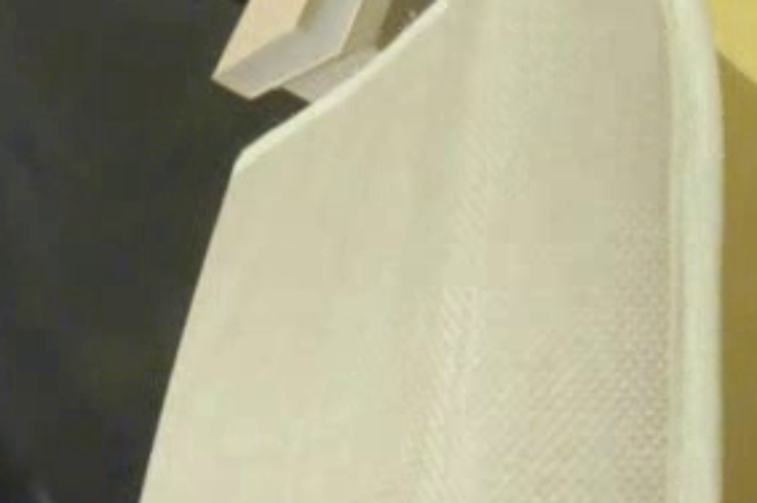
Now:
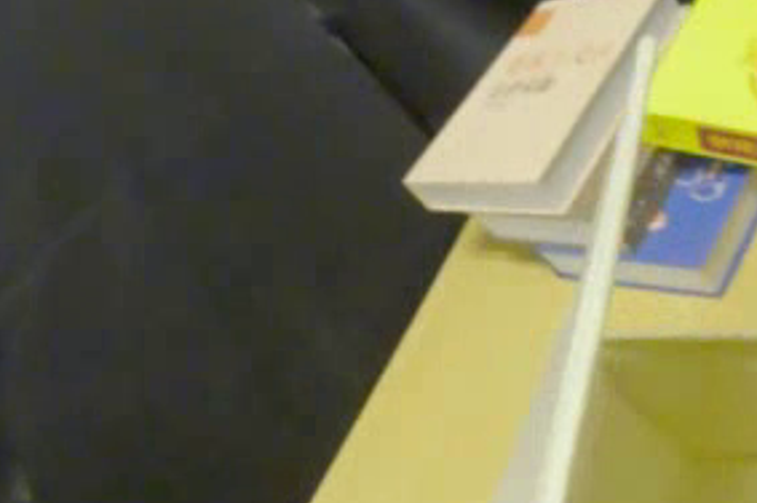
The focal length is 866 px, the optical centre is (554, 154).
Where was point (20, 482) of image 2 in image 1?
[42, 498]
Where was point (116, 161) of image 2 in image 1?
[7, 154]
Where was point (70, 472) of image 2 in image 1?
[73, 466]
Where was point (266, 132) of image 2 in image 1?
[139, 83]
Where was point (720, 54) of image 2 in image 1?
out of view
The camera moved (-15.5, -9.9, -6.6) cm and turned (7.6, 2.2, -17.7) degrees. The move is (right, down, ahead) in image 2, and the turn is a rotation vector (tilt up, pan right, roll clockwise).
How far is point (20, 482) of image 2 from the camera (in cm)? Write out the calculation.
Same point in image 1: (42, 498)
Lens distortion: too large to triangulate
Depth by eye ≈ 81.7 cm
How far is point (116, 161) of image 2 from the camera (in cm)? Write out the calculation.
Same point in image 1: (7, 154)
Lens distortion: too large to triangulate
Depth by eye ≈ 92.7 cm
